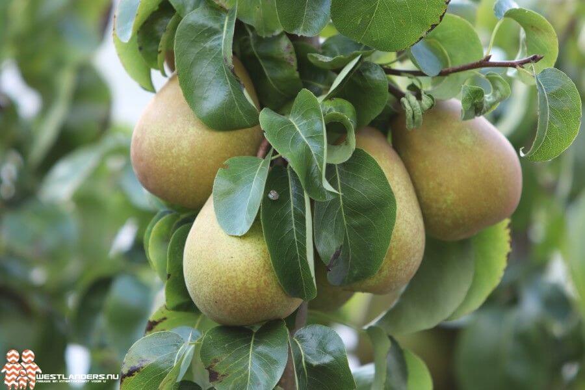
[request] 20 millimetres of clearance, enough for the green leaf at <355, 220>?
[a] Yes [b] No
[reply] b
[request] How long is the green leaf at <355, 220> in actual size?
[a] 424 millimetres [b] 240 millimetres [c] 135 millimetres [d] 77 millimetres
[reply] d
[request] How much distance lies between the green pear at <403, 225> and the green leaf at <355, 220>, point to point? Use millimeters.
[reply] 33 millimetres.
